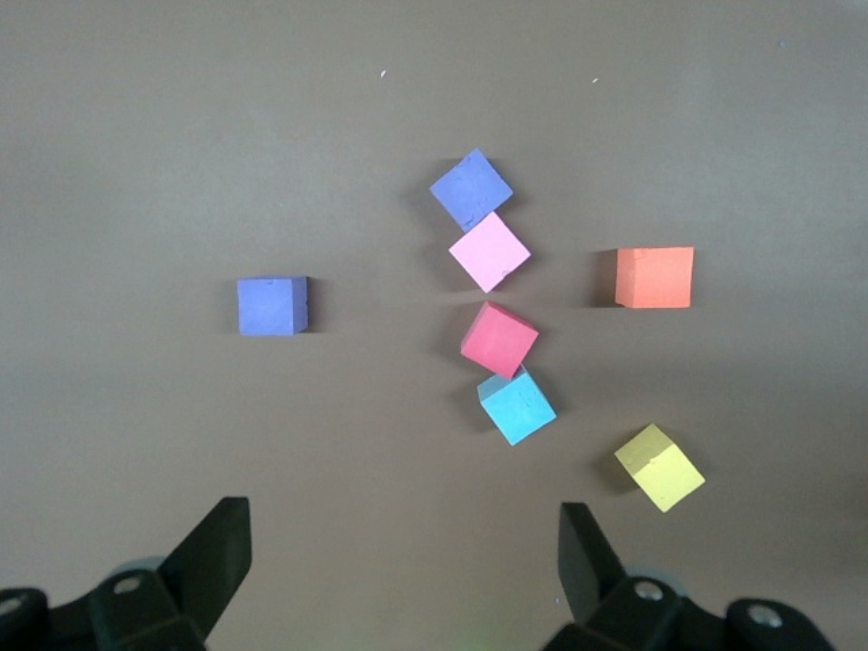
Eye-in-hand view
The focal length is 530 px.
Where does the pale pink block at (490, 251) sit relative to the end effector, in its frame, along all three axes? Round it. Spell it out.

right by six centimetres / up by eleven centimetres / forward by thirty-eight centimetres

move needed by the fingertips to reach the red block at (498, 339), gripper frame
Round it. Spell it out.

right by seven centimetres / up by two centimetres / forward by thirty-nine centimetres

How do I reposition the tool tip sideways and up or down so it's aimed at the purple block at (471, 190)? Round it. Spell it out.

right by four centimetres / up by seventeen centimetres

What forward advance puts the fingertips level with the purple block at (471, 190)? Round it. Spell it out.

thirty-eight centimetres

